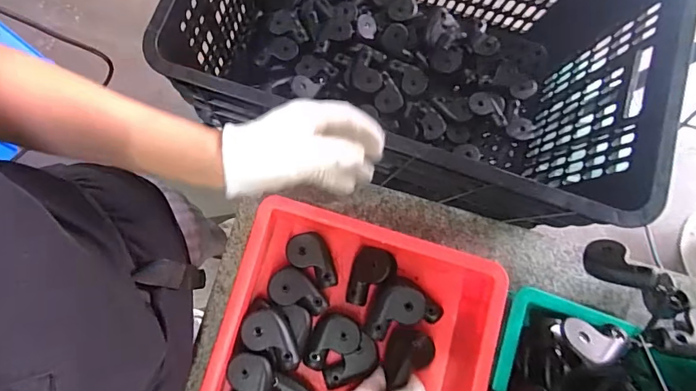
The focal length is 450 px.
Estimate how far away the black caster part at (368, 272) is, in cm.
52.8
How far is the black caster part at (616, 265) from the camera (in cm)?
48.9
